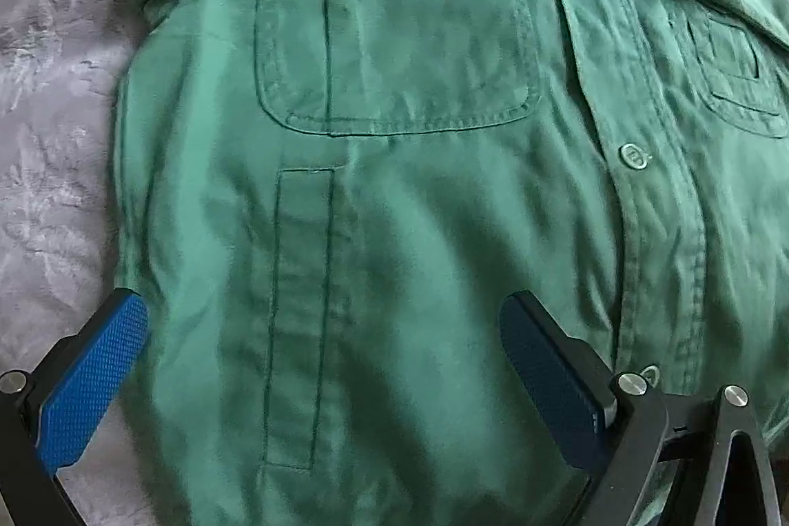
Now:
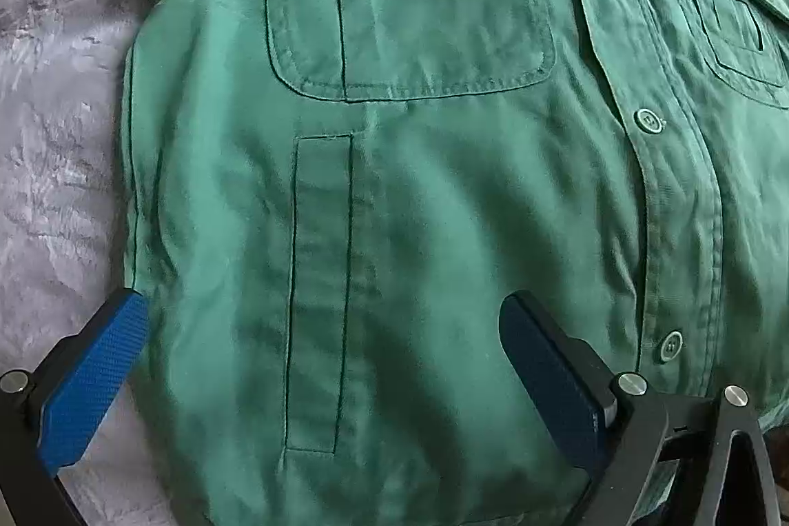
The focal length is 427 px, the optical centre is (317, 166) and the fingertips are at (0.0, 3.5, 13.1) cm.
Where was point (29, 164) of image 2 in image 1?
[27, 183]
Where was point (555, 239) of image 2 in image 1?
[529, 275]
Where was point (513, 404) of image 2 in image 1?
[483, 431]
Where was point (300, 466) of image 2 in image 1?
[277, 480]
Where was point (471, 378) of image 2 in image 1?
[442, 406]
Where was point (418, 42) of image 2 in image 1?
[403, 76]
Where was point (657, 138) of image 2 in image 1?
[640, 175]
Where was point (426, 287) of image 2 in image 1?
[400, 318]
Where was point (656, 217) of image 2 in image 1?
[635, 254]
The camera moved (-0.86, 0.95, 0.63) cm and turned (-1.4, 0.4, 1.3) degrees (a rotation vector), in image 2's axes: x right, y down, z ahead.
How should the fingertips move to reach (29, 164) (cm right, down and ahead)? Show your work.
Match in image 1: (27, 183)
Lens distortion: too large to triangulate
Depth by eye ~ 19.6 cm
Right of the camera ~ -15.9 cm
Down from the camera ~ -0.1 cm
From the fingertips = (right, down, depth) - fingertips = (-15.9, -0.1, 19.6) - (0.0, 3.5, 13.1) = (-15.9, -3.6, 6.5) cm
Between the fingers? no
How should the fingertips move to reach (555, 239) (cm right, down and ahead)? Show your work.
Match in image 1: (529, 275)
Lens distortion: too large to triangulate
Depth by eye ~ 14.9 cm
Right of the camera ~ 9.5 cm
Down from the camera ~ 2.9 cm
From the fingertips = (right, down, depth) - fingertips = (9.5, 2.9, 14.9) - (0.0, 3.5, 13.1) = (9.5, -0.6, 1.8) cm
Between the fingers? no
